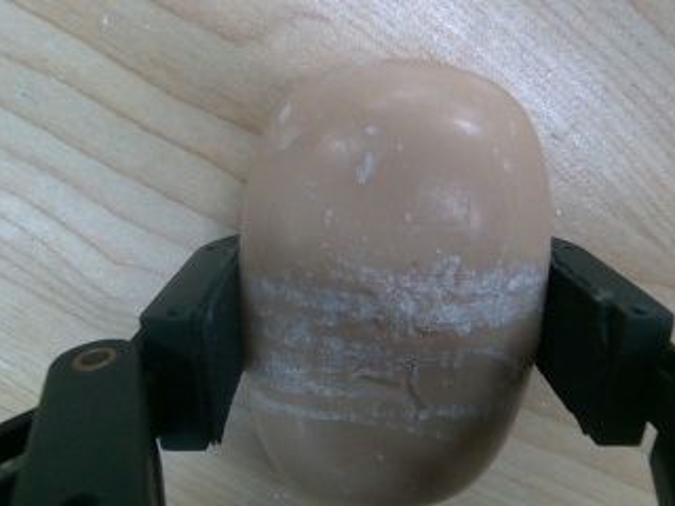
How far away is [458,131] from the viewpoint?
0.216 feet

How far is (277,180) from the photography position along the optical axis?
71mm

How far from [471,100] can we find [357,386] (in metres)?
0.048

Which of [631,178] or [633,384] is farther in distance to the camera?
[631,178]

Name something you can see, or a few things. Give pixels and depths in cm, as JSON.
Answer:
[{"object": "soap bar", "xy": [393, 285], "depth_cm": 6.7}]

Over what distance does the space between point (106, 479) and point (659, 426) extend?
7.4 cm

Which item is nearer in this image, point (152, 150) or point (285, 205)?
point (285, 205)

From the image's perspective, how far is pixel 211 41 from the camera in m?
0.088

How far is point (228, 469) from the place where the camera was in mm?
118

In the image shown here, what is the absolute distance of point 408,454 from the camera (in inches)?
3.00

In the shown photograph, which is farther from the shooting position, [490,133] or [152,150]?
[152,150]

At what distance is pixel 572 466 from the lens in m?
0.115

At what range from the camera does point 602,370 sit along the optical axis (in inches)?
2.69

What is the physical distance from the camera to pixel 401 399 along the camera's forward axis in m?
0.073

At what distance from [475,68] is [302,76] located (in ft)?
0.109

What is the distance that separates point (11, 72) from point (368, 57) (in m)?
0.069

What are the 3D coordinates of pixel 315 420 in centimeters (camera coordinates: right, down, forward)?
(-0.4, 2.8, 7.7)

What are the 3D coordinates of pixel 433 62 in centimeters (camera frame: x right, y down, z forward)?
(1.5, -3.0, 7.1)
